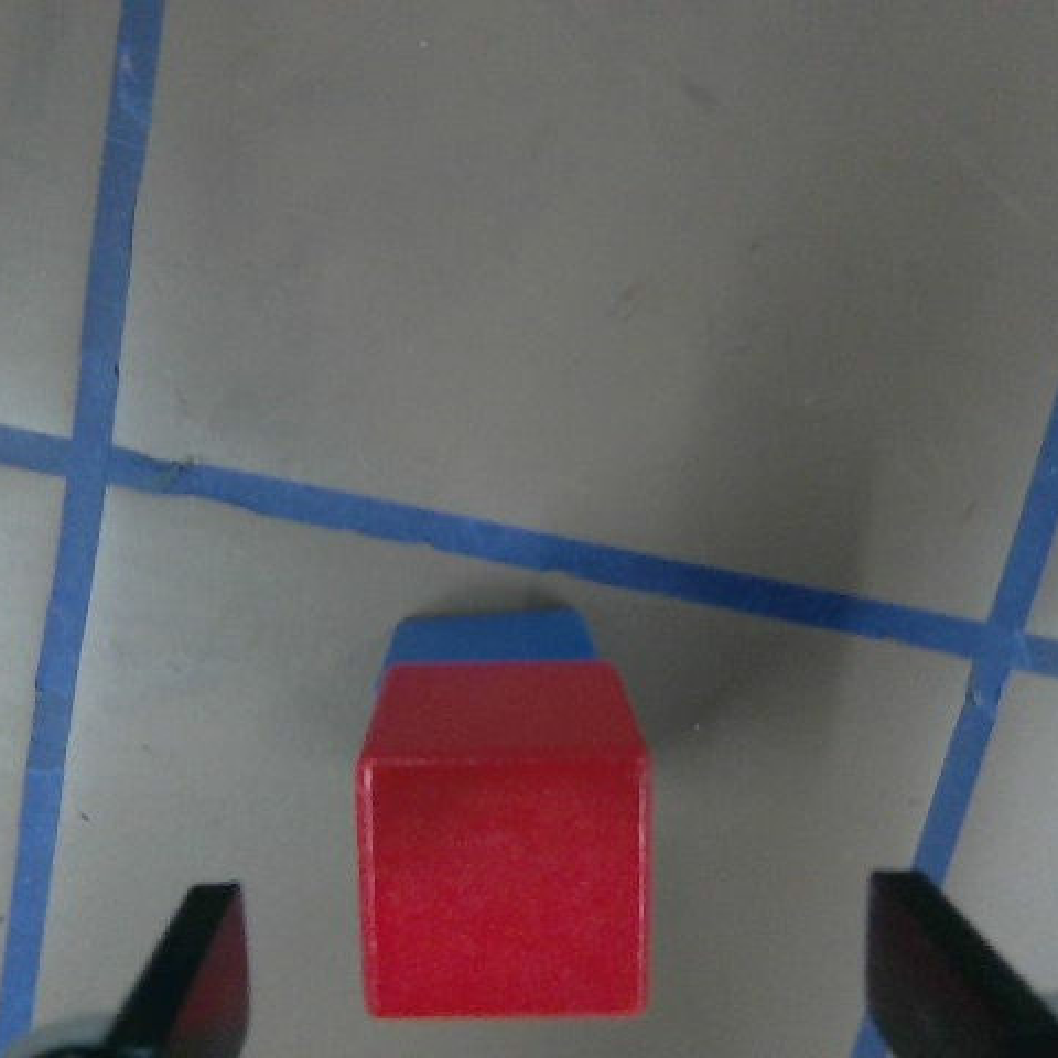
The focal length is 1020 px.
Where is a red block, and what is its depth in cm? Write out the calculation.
Location: (501, 772)
Edges: (360, 838), (649, 838)
Size in pixels = 649 - 360 = 289 px
Physical size: about 4.7 cm
Distance from the camera = focal length * physical size / size in pixels = 1020 * 4.7 / 289 = 16.6 cm
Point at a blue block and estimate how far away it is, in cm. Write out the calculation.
Location: (541, 633)
Edges: (394, 642), (590, 634)
Size in pixels = sqrt((590 - 394)^2 + (642 - 634)^2) = 196 px
Physical size: about 4.7 cm
Distance from the camera = focal length * physical size / size in pixels = 1020 * 4.7 / 196 = 24.5 cm
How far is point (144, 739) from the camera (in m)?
0.270
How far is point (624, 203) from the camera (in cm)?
24.4
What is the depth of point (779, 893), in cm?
27.7
